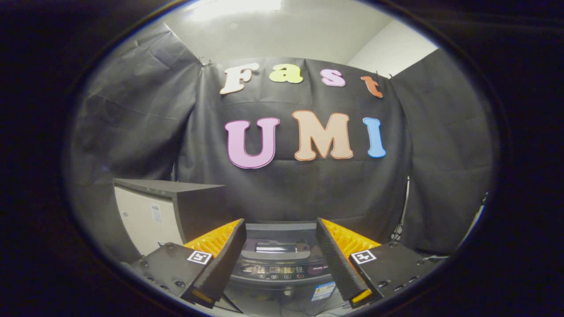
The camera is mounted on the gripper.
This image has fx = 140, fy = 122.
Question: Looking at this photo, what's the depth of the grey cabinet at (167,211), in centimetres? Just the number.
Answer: 21.4

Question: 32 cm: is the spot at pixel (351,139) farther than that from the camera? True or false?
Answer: true

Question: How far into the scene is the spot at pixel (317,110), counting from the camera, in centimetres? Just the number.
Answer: 75.1

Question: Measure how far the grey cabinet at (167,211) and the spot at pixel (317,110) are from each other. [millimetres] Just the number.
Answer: 833

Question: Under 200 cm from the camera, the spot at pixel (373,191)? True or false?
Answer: true

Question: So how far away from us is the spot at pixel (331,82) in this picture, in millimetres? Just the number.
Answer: 791

